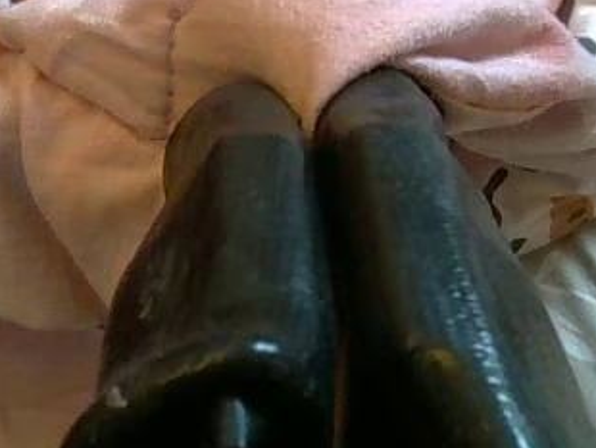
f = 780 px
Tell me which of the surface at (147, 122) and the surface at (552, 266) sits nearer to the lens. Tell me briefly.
The surface at (147, 122), it seems.
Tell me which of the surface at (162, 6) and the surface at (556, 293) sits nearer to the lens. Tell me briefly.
The surface at (162, 6), it seems.
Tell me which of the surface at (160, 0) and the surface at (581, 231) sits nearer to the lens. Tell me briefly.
The surface at (160, 0), it seems.
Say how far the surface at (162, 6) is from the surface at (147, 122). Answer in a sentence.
It comes to 1.7 centimetres.
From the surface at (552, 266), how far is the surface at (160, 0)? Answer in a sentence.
It comes to 25.3 centimetres.
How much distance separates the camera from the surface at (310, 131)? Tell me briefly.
Roughly 7.6 centimetres from the viewpoint.
